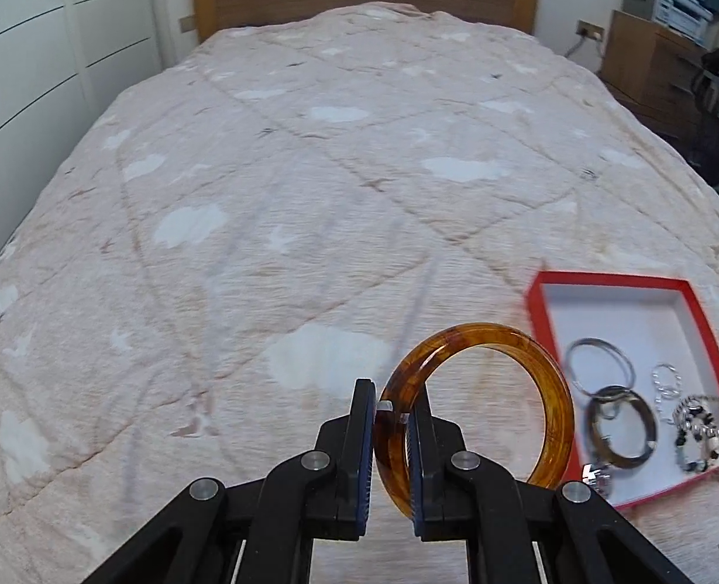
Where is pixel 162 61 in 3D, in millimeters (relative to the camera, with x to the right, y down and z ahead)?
(-1059, -1199, 1391)

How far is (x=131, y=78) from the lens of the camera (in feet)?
3.90

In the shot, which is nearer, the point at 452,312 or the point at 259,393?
the point at 259,393

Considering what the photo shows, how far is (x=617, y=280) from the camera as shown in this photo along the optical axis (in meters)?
0.28

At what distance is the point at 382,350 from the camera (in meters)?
0.28

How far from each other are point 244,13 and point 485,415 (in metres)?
1.79

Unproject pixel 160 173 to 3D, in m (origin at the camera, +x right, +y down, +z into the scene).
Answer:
(-0.332, -0.194, 0.507)

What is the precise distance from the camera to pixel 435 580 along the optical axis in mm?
173

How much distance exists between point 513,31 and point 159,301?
4.665 ft

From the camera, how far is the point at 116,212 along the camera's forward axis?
0.45 m

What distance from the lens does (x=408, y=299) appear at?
1.047 feet

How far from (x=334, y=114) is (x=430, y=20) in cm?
84.0

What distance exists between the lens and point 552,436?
0.11m

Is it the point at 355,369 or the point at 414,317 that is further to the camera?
the point at 414,317

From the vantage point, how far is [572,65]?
0.86 metres

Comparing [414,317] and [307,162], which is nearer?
[414,317]

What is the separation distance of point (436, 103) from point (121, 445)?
737 mm

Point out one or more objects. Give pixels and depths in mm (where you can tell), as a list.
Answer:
- red box (640,329): 282 mm
- quilted beige bedspread (294,193): 434 mm
- amber bangle (549,386)
- wooden dresser (650,58): 928 mm
